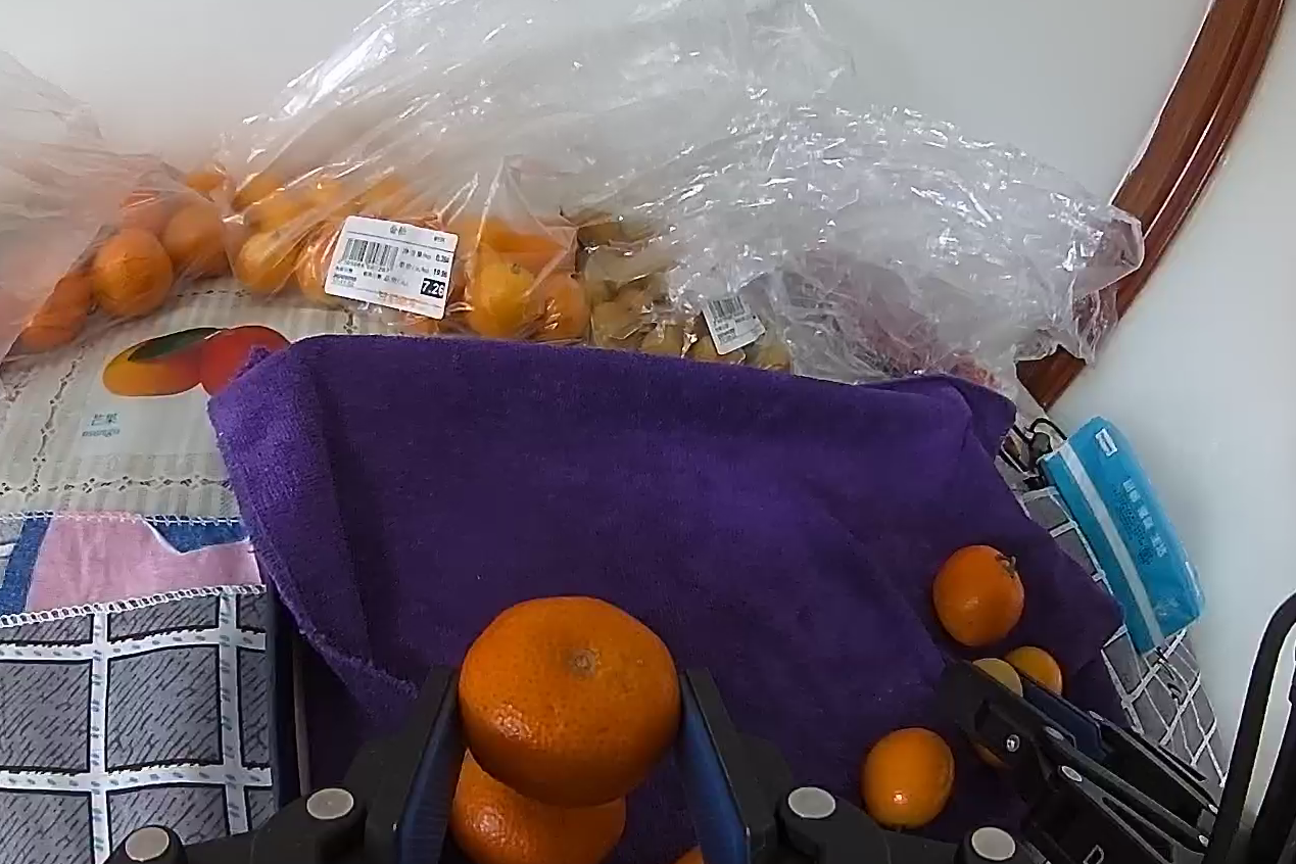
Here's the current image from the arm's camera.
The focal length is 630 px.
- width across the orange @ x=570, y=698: 3.8 cm.
